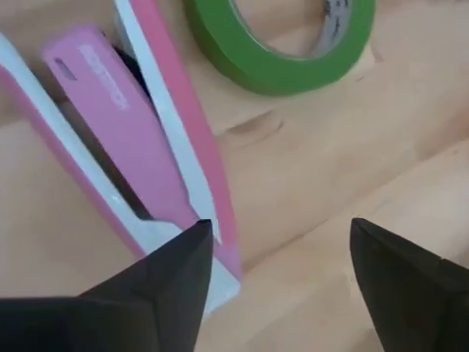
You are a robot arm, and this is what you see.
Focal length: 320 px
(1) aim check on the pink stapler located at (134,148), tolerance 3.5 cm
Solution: No
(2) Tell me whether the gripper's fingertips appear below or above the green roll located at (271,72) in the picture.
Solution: In the picture, the gripper's fingertips are below the green roll located at (271,72).
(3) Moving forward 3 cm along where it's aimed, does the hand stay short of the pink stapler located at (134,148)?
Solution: Yes
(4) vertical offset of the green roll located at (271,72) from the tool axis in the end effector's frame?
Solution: The gripper's vertical error to the green roll located at (271,72), expressed in its own frame, is 5 cm up.
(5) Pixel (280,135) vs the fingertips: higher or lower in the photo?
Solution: In the photo, pixel (280,135) appears higher than the fingertips.
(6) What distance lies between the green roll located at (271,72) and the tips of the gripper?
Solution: The fingertips are 11 cm from the green roll located at (271,72).
